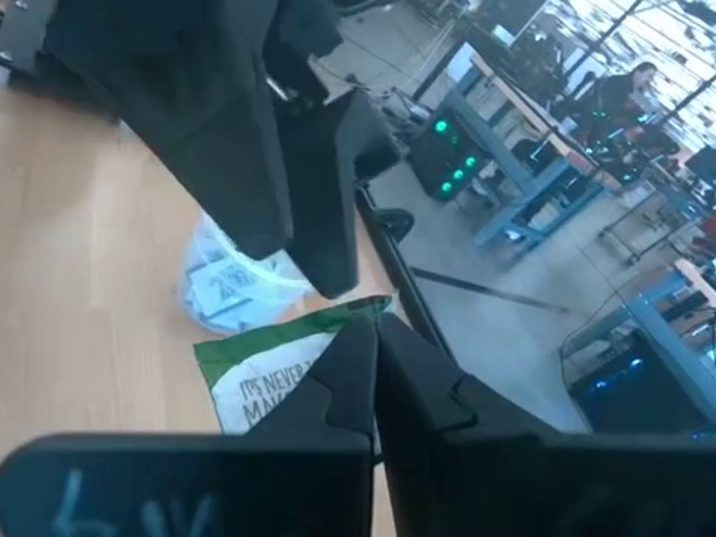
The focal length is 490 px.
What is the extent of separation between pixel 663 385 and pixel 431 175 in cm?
185.6

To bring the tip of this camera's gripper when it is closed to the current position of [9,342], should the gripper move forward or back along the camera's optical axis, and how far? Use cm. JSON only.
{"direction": "forward", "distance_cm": 14.4}

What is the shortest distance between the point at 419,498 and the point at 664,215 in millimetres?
3858

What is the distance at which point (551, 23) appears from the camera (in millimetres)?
3556

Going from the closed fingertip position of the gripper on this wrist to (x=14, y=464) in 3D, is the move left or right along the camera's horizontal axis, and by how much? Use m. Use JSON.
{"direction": "left", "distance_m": 0.026}

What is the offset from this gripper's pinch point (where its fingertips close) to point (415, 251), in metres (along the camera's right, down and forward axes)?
(0.312, -0.116, 2.637)

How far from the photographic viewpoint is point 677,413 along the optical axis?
2.365 meters

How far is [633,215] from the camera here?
11.254ft

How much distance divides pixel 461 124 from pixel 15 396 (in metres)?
3.476

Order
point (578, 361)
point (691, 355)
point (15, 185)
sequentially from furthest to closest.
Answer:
point (578, 361)
point (691, 355)
point (15, 185)

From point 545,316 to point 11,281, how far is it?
333.1cm

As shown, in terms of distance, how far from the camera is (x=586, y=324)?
3166 millimetres

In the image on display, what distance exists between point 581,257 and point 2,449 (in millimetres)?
3777

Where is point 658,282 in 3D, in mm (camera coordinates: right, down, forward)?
(1629, 76, 2735)

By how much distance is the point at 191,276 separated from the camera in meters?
0.335

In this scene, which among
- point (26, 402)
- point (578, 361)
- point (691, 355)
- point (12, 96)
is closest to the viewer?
point (26, 402)

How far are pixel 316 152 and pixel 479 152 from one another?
3370mm

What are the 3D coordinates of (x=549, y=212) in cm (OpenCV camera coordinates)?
(139.5, -41.3, 363.7)

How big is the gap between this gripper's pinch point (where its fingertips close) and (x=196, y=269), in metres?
0.249

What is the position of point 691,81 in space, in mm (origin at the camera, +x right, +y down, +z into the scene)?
(2166, -1225, 3277)

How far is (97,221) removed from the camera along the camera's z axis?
349 millimetres

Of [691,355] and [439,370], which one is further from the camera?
[691,355]

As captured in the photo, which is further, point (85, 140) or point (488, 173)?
point (488, 173)

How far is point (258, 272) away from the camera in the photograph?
0.314m

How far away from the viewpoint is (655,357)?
2.522 m

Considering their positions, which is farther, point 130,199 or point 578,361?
point 578,361

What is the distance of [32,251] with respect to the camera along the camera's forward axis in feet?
0.980
